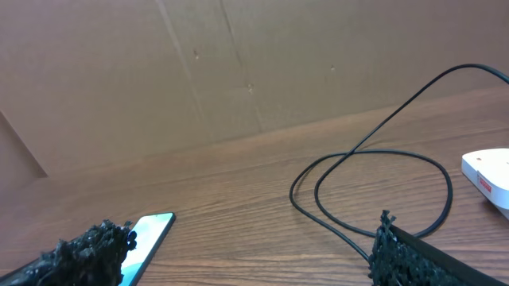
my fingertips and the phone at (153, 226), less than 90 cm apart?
Yes.
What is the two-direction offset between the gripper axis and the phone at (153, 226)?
Left: 17.1 cm; down: 24.2 cm.
